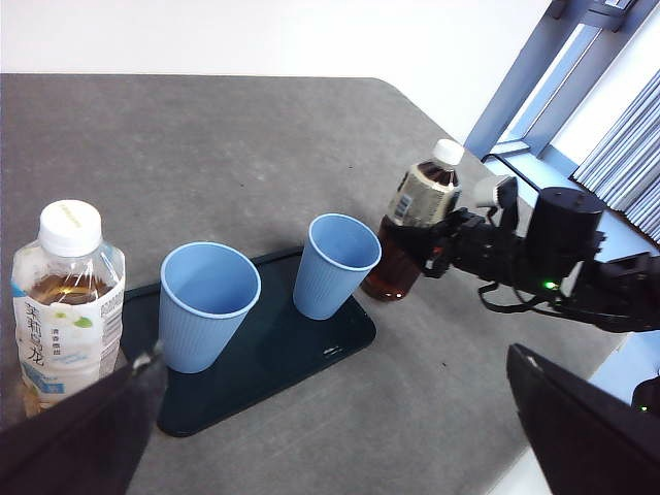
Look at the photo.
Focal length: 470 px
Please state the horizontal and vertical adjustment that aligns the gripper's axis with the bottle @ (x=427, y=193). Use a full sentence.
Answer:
In the end effector's frame, pointing the fingers straight at the bottle @ (x=427, y=193) calls for a shift of 9.4 centimetres to the right and 4.8 centimetres down.
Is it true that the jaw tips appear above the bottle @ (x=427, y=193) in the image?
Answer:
No.
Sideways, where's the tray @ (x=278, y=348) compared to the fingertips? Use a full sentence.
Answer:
In the left-right direction, the tray is displaced from the claw by 6.4 centimetres to the left.
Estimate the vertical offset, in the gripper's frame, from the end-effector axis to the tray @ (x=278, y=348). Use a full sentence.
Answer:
The up/down offset of the tray @ (x=278, y=348) from the tool axis, in the end effector's frame, is 20.5 centimetres down.
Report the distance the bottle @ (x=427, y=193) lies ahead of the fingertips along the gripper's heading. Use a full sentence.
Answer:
Projected onto the approach axis, the distance from the fingertips to the bottle @ (x=427, y=193) comes to 38.1 centimetres.
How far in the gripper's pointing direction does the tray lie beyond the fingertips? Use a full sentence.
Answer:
The forward offset of the tray from the gripper's fingertips along the gripper's axis is 32.7 centimetres.
